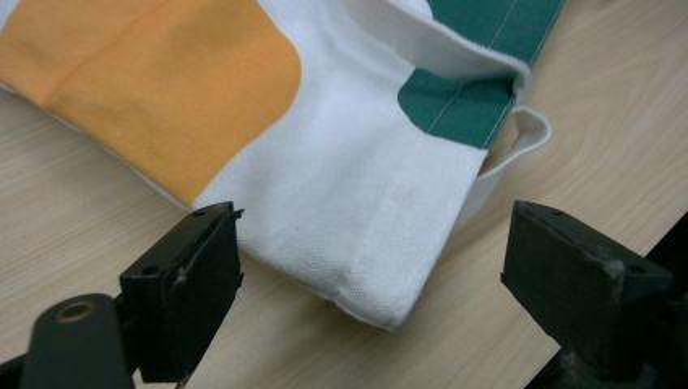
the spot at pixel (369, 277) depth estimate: 16.1cm
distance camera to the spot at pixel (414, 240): 16.5cm
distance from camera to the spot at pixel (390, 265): 16.3cm
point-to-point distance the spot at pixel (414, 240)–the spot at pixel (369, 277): 2.8cm
